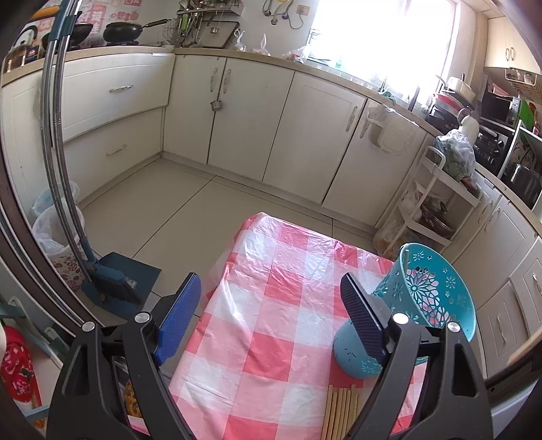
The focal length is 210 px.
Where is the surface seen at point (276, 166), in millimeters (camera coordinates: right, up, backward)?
(37, 295, -1134)

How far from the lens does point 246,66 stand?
2.750 ft

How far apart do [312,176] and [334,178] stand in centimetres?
12.5

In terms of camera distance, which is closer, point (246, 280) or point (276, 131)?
point (246, 280)

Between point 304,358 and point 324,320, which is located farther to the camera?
point 324,320

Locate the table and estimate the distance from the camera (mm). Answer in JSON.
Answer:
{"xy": [271, 270], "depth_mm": 312}

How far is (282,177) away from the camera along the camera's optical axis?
1.166 m

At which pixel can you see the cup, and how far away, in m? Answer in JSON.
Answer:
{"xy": [430, 301], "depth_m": 0.194}

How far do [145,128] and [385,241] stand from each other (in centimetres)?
148.6

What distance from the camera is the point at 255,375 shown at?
18.7 cm

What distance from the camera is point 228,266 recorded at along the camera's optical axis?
0.295 m

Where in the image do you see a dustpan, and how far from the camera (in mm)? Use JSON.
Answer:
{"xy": [122, 281], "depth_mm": 396}

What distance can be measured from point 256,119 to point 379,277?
0.950 meters

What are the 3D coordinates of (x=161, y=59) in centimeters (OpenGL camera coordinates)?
(-57.8, 85.8, -75.1)

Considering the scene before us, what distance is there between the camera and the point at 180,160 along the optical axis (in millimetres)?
1274

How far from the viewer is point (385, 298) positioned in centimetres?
16.5

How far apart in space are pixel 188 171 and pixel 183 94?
1.647 ft

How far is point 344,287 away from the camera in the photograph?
0.109m

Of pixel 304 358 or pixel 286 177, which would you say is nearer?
pixel 304 358

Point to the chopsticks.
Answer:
[340, 411]

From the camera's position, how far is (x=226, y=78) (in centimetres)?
89.1
